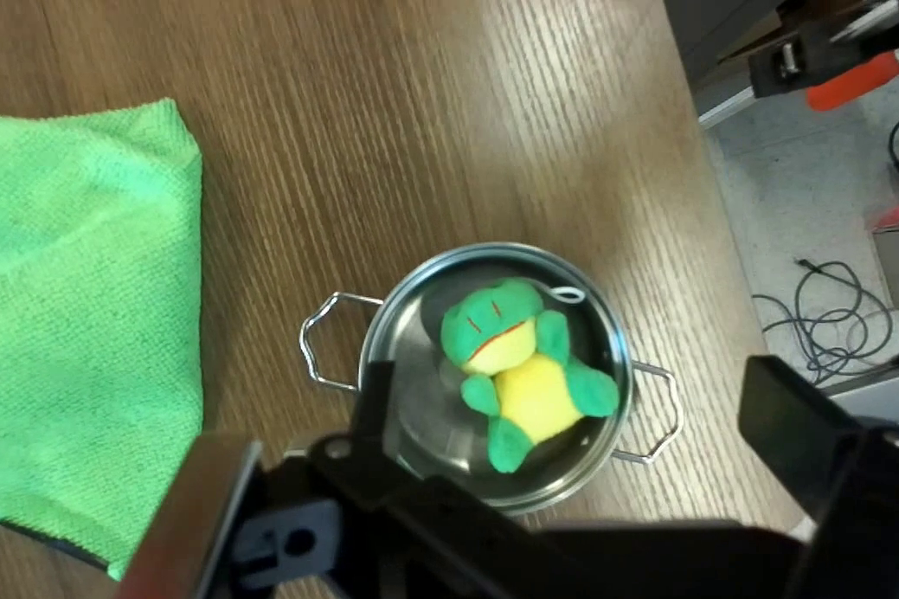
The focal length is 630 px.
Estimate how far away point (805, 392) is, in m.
0.137
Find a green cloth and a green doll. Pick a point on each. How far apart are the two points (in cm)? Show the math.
Green cloth: at (67, 293), depth ≈ 22.5 cm
Green doll: at (536, 389), depth ≈ 23.7 cm
Offset in the image plane ≈ 17.1 cm
Depth offset = 23.7 - 22.5 = 1.2 cm
Straight-line distance = √(offset in the image plane² + depth offset²) = √(17.1² + 1.2²) = 17.1 cm
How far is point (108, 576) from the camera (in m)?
0.265
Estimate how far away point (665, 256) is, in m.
0.271
